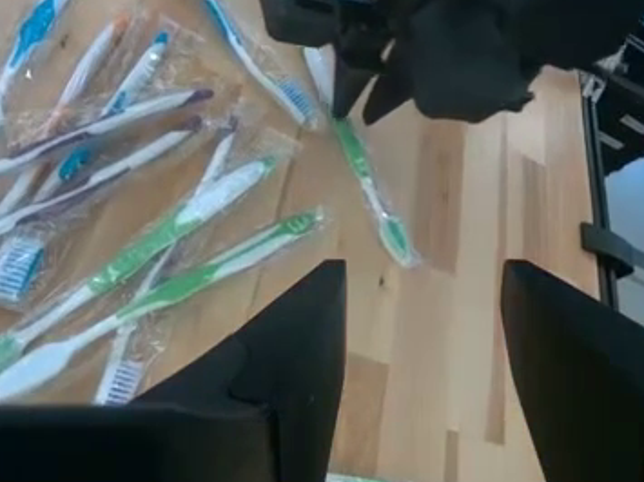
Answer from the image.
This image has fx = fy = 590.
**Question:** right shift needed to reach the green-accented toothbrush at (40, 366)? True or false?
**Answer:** False.

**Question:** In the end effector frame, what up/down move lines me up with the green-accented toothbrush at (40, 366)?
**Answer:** About 11.0 centimeters down.

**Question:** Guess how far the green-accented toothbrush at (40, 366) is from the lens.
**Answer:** About 25.3 centimeters.

